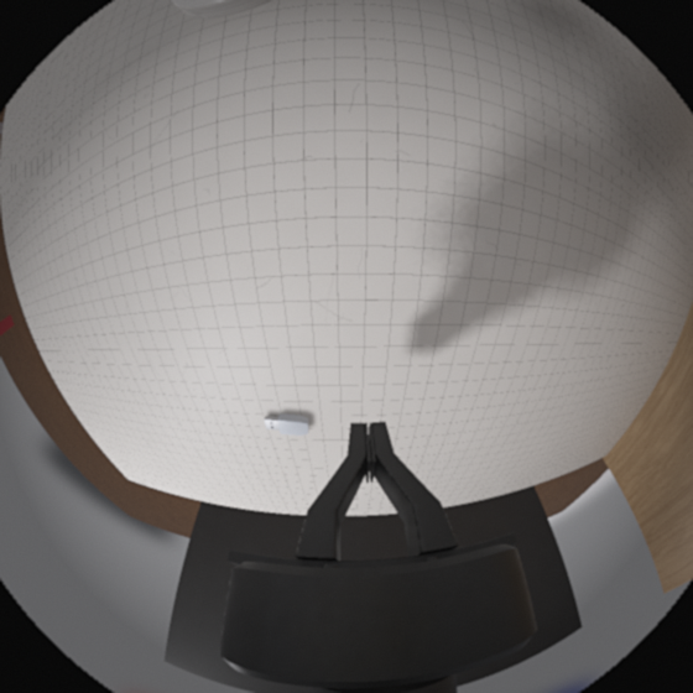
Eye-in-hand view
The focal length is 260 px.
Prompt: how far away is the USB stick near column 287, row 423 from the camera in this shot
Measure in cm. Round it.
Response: around 19 cm

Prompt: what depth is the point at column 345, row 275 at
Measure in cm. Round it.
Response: around 14 cm

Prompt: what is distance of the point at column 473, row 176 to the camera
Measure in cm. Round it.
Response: around 11 cm

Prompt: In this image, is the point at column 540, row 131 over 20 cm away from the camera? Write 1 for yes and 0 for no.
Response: 0

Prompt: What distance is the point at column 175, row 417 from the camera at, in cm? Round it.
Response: around 21 cm

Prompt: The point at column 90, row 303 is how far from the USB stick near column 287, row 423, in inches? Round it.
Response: around 8 in

